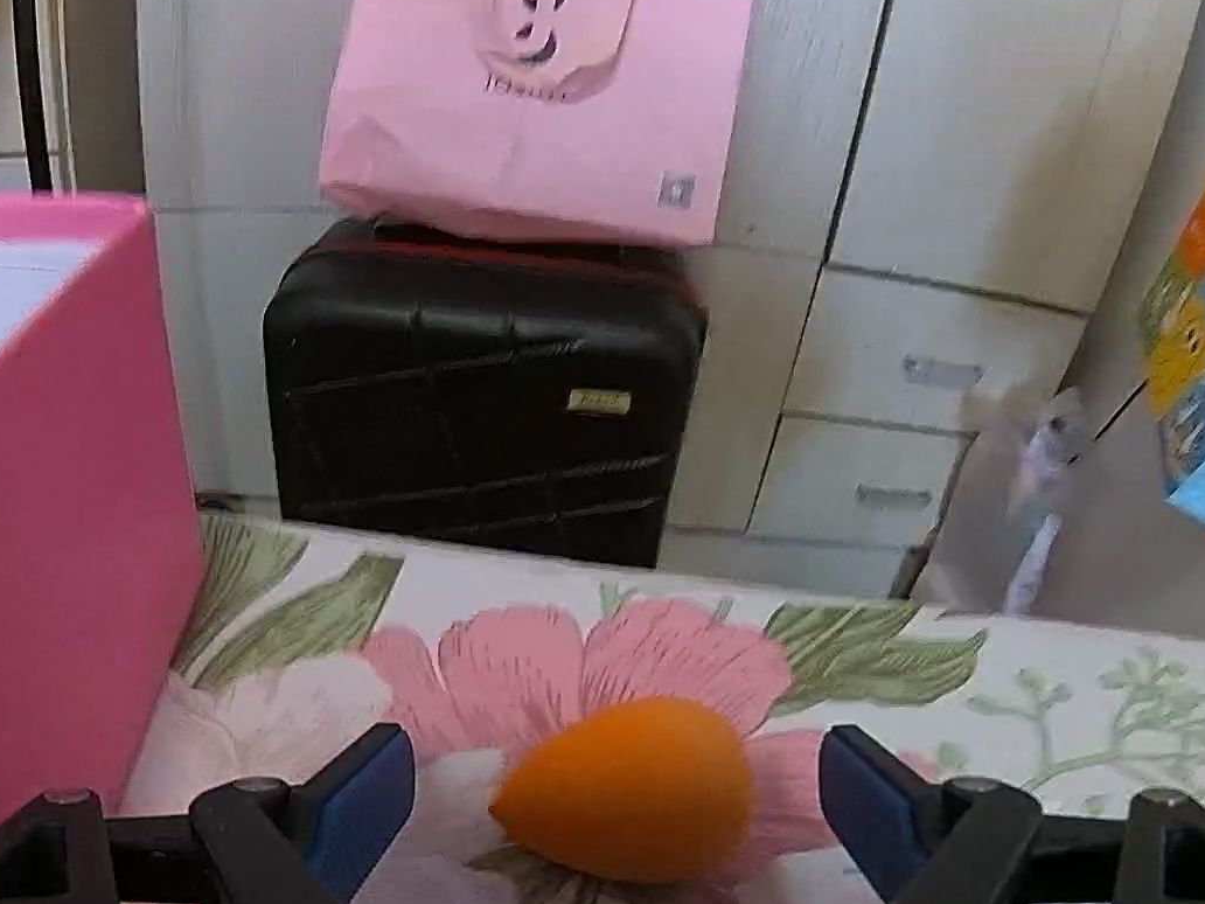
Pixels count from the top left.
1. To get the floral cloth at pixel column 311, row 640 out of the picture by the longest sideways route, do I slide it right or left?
right
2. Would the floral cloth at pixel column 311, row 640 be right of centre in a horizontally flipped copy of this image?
yes
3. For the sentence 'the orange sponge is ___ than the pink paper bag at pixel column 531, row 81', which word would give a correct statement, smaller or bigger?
smaller
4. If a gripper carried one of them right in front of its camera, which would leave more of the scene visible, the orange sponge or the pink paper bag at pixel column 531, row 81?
the orange sponge
